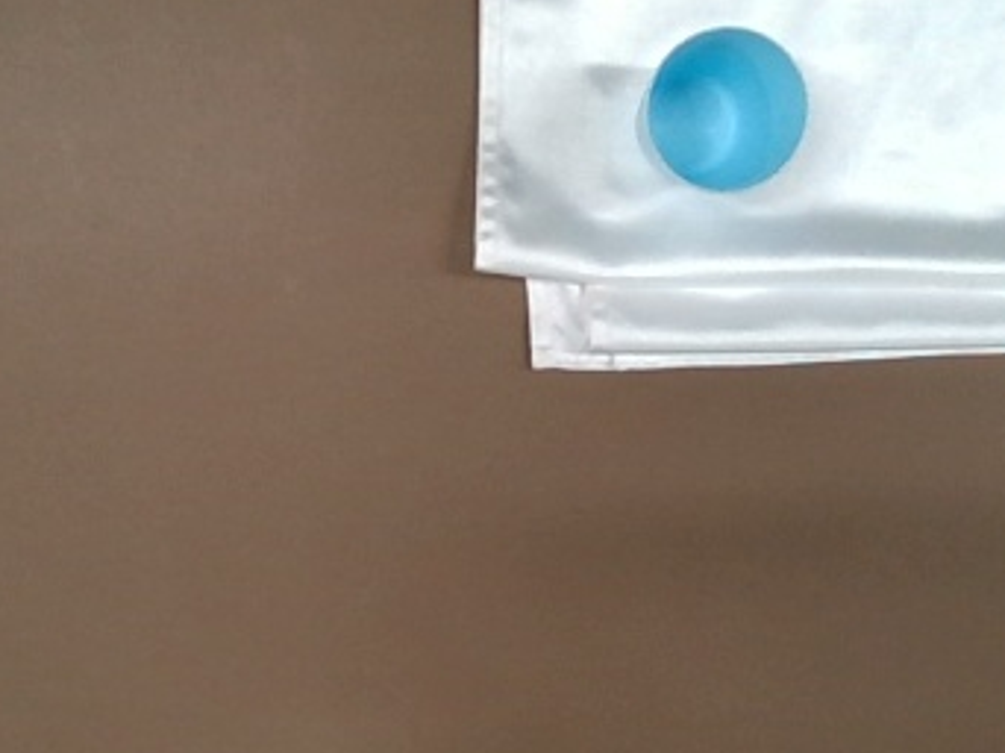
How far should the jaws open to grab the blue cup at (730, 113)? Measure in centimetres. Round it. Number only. 8
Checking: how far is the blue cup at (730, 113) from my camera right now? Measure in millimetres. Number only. 559
